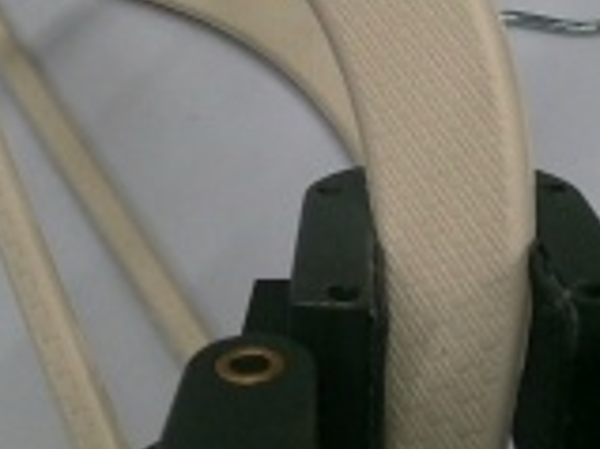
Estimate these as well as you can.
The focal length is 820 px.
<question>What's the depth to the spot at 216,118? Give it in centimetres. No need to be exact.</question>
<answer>approx. 17 cm</answer>
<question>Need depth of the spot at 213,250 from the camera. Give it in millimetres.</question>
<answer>approx. 161 mm</answer>
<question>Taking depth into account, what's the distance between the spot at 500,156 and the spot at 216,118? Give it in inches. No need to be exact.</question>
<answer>approx. 4 in</answer>
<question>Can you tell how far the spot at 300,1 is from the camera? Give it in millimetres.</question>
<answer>approx. 185 mm</answer>
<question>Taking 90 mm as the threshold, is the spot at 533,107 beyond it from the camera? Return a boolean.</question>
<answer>true</answer>
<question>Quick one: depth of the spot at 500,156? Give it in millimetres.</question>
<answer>approx. 78 mm</answer>
